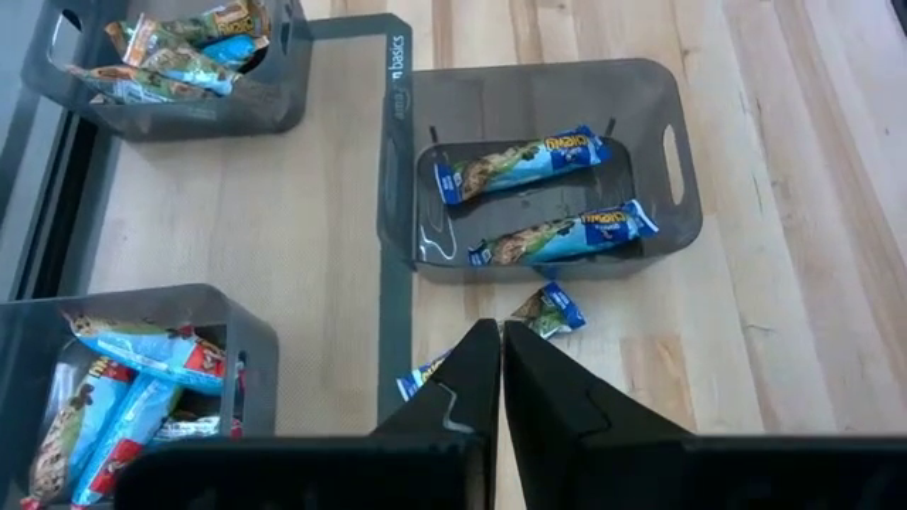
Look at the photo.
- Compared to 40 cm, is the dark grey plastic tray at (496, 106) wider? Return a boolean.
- false
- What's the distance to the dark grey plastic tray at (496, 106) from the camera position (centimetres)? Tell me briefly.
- Maybe 37.0 cm.
